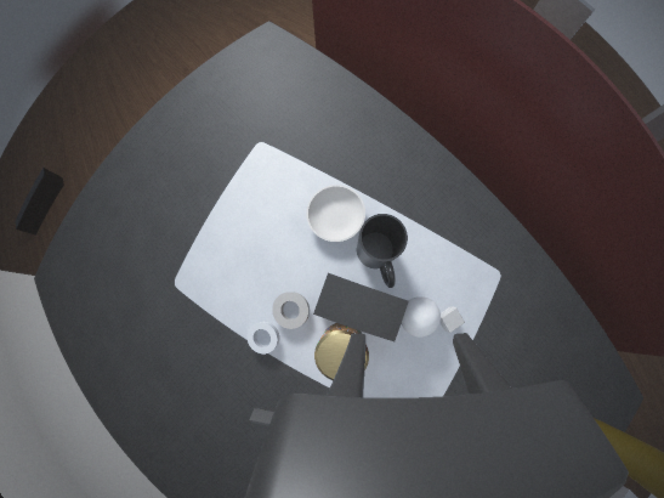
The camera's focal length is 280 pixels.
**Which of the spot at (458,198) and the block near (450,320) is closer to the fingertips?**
The block near (450,320)

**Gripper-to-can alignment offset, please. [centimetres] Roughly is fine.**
Left: 7 cm, then down: 16 cm

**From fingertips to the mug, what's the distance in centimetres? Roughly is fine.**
Approx. 37 cm

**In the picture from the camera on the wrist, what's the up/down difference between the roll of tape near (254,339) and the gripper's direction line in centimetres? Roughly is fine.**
Down: 20 cm

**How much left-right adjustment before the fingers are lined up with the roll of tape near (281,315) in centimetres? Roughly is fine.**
Left: 17 cm

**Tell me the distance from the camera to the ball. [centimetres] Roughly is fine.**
Approx. 41 cm

